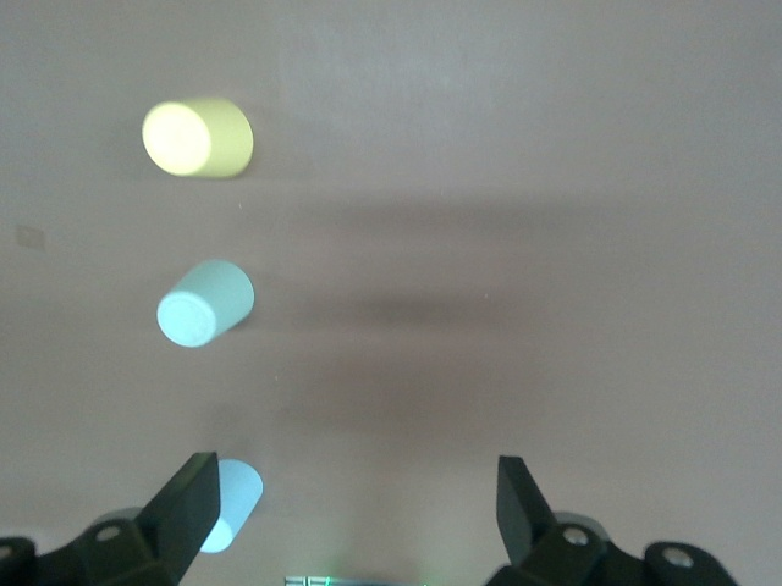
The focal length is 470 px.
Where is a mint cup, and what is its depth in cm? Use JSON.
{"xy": [213, 298], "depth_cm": 44.4}
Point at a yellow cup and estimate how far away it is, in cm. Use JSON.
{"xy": [193, 137], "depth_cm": 38.4}
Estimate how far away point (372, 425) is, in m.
0.561
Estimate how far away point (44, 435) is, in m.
0.586
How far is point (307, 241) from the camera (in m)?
0.492
